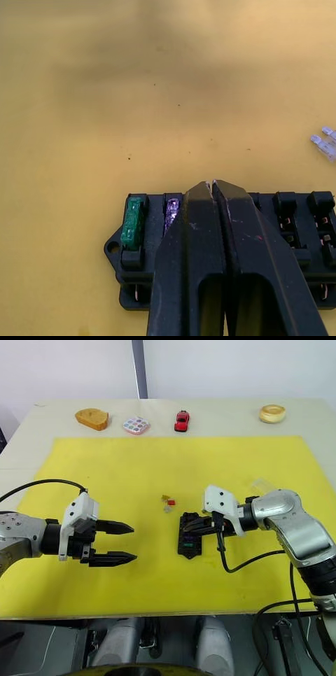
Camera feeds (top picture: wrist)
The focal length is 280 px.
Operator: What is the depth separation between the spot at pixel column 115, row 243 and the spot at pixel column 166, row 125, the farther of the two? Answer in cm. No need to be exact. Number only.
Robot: 4
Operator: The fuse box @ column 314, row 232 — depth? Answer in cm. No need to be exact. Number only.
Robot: 12
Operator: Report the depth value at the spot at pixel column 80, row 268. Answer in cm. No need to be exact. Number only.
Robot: 14
